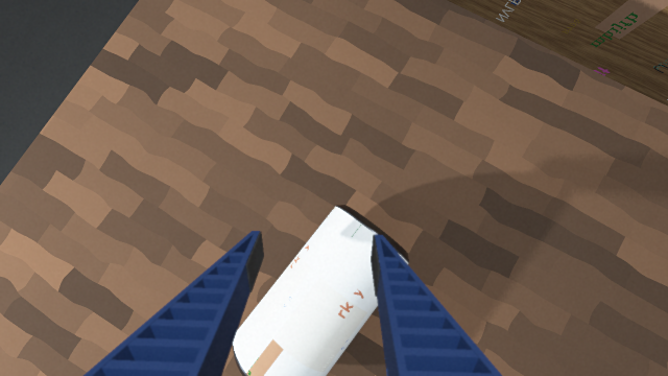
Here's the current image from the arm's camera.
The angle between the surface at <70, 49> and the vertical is 90 deg.
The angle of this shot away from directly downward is 9 deg.
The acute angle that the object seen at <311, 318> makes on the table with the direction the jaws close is 53 deg.
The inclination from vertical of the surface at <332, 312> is 77 deg.
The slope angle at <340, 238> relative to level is 29 deg.
